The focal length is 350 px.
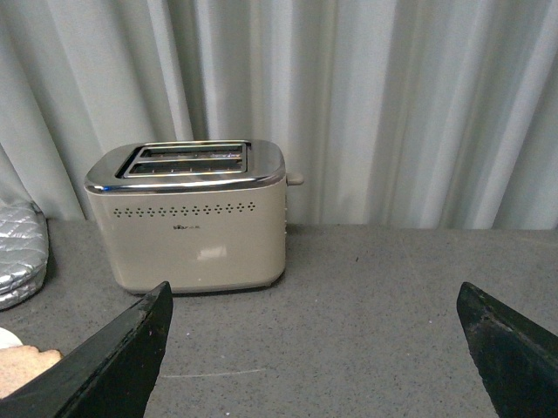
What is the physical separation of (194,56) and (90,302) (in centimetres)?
41.1

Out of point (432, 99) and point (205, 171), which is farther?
point (432, 99)

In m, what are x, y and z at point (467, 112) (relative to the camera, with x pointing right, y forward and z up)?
(0.302, 0.553, 0.162)

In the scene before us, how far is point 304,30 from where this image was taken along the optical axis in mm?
518

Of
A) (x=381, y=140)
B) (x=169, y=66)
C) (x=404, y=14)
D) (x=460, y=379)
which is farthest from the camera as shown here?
(x=381, y=140)

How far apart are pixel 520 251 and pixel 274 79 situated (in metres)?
0.509

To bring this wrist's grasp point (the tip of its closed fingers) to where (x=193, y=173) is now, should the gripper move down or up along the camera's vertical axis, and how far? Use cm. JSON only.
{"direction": "up", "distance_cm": 7.1}

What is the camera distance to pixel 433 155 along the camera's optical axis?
601 millimetres

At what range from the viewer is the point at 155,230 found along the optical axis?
1.414 feet

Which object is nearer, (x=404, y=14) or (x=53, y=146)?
(x=404, y=14)

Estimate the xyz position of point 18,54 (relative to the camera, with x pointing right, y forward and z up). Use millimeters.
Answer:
(-418, 552, 255)

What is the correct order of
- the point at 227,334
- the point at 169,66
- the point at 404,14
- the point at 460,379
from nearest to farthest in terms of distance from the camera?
the point at 460,379
the point at 227,334
the point at 404,14
the point at 169,66

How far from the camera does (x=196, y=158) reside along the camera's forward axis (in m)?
0.476

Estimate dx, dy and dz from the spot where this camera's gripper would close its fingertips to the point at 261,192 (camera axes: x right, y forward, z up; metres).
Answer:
(-0.030, 0.319, 0.048)

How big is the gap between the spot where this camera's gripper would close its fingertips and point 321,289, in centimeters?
42.4

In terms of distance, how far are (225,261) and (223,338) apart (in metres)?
0.097

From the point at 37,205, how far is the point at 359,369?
0.652m

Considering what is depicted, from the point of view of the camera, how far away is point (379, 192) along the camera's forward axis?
65.1cm

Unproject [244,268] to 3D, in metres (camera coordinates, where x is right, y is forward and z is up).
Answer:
(-0.048, 0.475, -0.076)

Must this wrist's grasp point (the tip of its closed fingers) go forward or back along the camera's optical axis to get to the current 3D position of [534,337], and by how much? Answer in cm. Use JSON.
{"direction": "back", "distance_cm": 2.6}

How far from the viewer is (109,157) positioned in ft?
1.576

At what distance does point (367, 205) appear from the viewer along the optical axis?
645 mm

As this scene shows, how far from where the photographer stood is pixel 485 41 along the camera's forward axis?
0.497 metres

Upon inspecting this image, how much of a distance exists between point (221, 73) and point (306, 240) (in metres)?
0.314

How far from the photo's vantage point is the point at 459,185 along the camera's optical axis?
64.3 centimetres

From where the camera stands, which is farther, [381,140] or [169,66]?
[381,140]

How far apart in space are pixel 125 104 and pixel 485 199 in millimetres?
648
